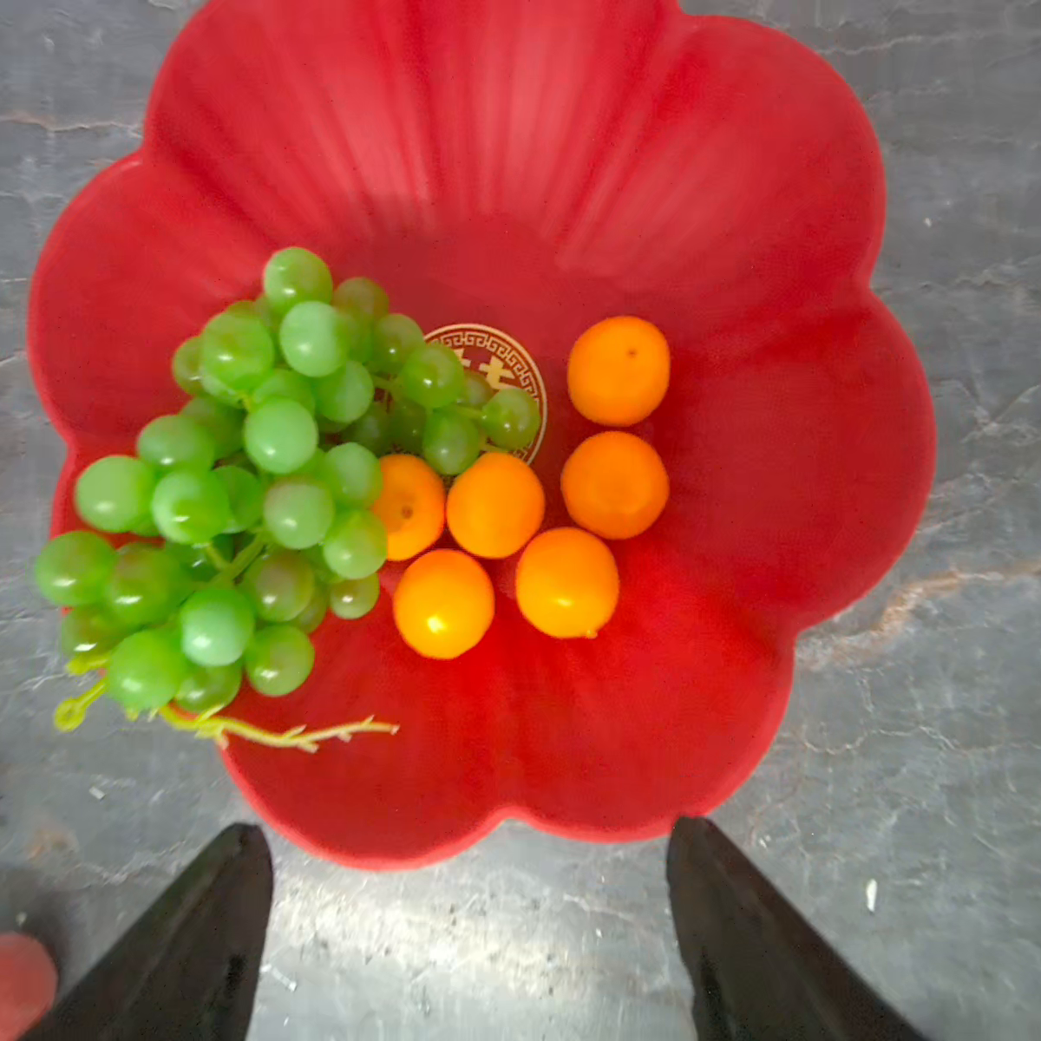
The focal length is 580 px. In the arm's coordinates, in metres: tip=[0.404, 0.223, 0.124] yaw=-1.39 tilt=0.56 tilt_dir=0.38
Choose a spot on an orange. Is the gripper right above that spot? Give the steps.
Orange: pixel (441, 598)
Where the gripper would land: (494, 717)
Offset right in the image ≈ -0.015 m
Offset up in the image ≈ 0.033 m
Image right, in the arm's axes = (cos(yaw), sin(yaw)) = (cos(-1.39), sin(-1.39)) = (0.180, -0.984)
Image up, in the arm's axes = (-sin(yaw), cos(yaw)) = (0.984, 0.180)
Move = offset right * image right + offset up * image up = -0.015 * (0.180, -0.984) + 0.033 * (0.984, 0.180) = (0.030, 0.021) m
Target = tip + move = (0.404, 0.223) + (0.030, 0.021) = (0.434, 0.244) m
Length of the move = sqrt(0.030^2 + 0.021^2) = 0.037 m
Lined up (within 0.02 m)? 0.037 >= 0.02, so no
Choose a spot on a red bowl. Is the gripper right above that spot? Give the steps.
Red bowl: pixel (557, 164)
Where the gripper would land: (494, 717)
Offset right in the image ≈ 0.024 m
Offset up in the image ≈ 0.169 m
Image right, in the arm's axes = (cos(yaw), sin(yaw)) = (cos(-1.39), sin(-1.39)) = (0.180, -0.984)
Image up, in the arm's axes = (-sin(yaw), cos(yaw)) = (0.984, 0.180)
Move = offset right * image right + offset up * image up = 0.024 * (0.180, -0.984) + 0.169 * (0.984, 0.180) = (0.171, 0.007) m
Target = tip + move = (0.404, 0.223) + (0.171, 0.007) = (0.575, 0.230) m
Length of the move = sqrt(0.171^2 + 0.007^2) = 0.171 m
Lined up (within 0.02 m)? 0.171 >= 0.02, so no
